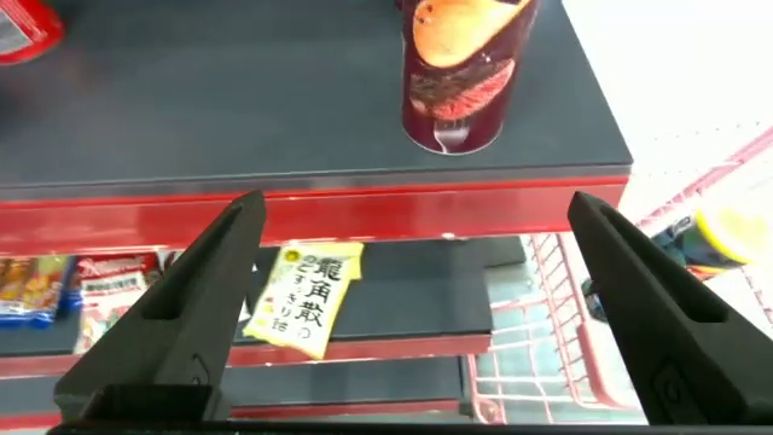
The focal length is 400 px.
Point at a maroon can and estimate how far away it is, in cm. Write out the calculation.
Pixel: (465, 73)
Edge pixels: (404, 77), (515, 77)
Span in pixels = 515 − 404 = 111 px
Real span ≈ 5.8 cm
Distance from the camera = focal length × real span / span in pixels = 400 × 5.8 / 111 = 20.9 cm
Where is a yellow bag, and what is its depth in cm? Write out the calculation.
Pixel: (302, 296)
Edge pixels: (270, 274), (339, 306)
Span in pixels = √((339 − 270)² + (306 − 274)²) = 76 px
Real span ≈ 12.5 cm
Distance from the camera = focal length × real span / span in pixels = 400 × 12.5 / 76 = 65.8 cm
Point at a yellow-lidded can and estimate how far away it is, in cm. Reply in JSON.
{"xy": [737, 230], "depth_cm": 34.1}
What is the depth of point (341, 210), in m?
0.250
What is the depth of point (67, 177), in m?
0.251
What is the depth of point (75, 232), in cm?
25.8
